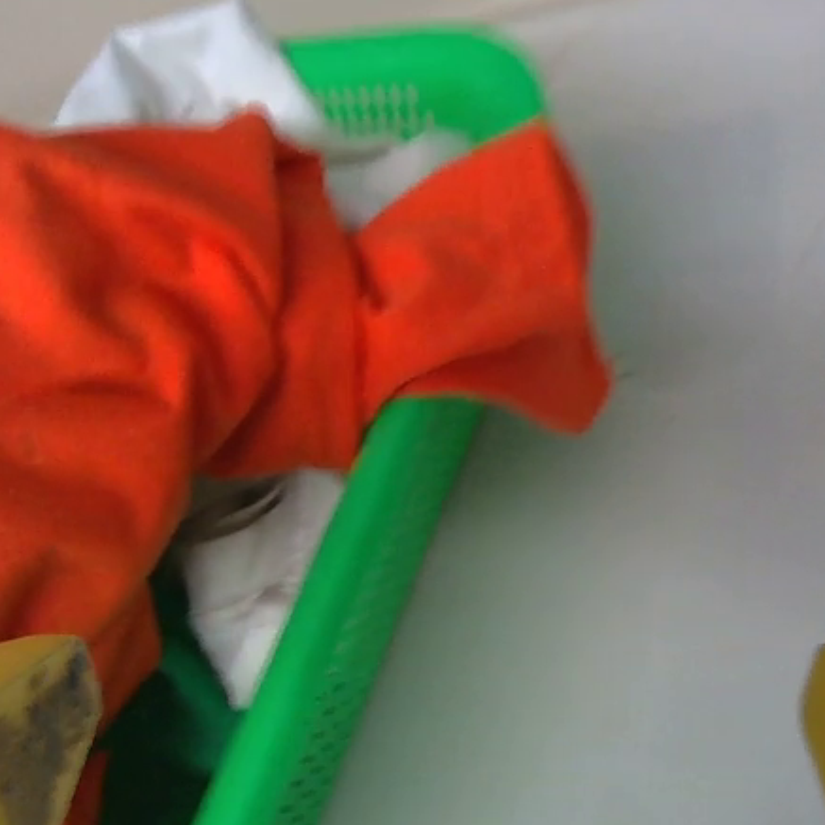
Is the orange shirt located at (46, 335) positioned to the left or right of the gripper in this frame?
Left

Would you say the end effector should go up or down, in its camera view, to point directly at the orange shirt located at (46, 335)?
Up

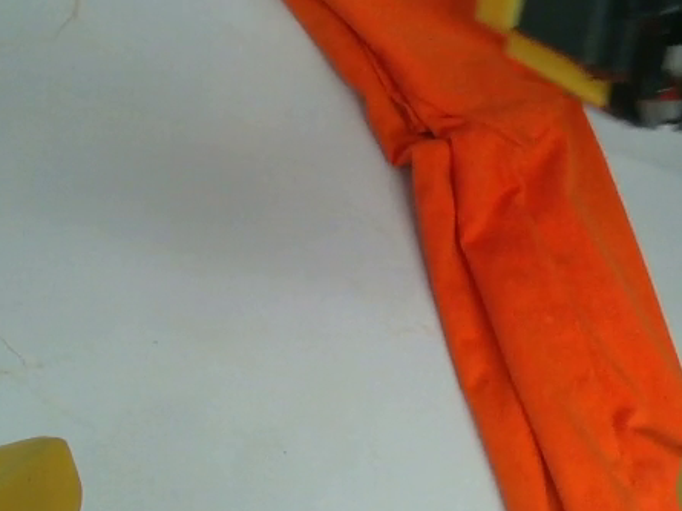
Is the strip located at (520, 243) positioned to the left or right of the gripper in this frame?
Right

